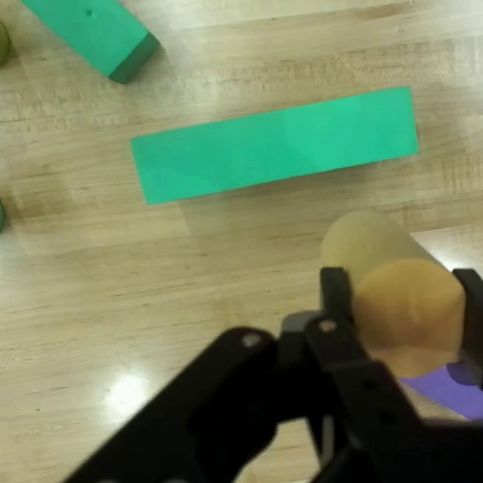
To drag a selection box from the center of the long green arch block @ (x=276, y=146) to the center of the purple block @ (x=455, y=395) in top-origin pixel coordinates, would the y displacement be positive or negative?
positive
After a horizontal flip of the image, would the orange cylinder @ (x=409, y=320) sit on the left side of the long green arch block @ (x=276, y=146)?
yes
From the viewpoint of someone facing the lens, which side is the long green arch block @ (x=276, y=146) on when compared to the purple block @ (x=455, y=395), right or left?
right
Suppose the robot wants the purple block @ (x=455, y=395) to leave its view as fast as possible. Should it rotate the camera left or right?
left
Taking image rows numbered from the bottom, is the row of the long green arch block @ (x=276, y=146) minus the row of the orange cylinder @ (x=409, y=320) positive or negative?
positive
Rejecting the object shown higher in the frame, which of the orange cylinder @ (x=409, y=320) or the purple block @ (x=455, y=395) would be chosen?
the purple block
